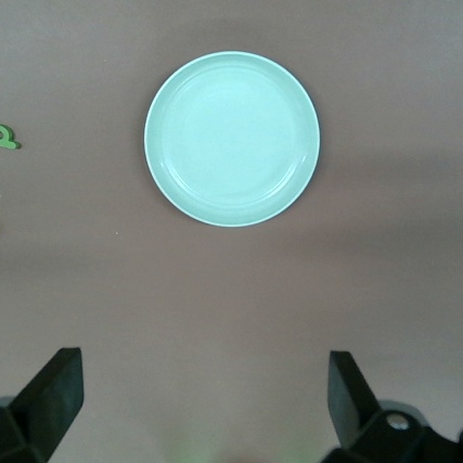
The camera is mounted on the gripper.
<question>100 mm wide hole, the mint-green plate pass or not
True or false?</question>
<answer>false</answer>
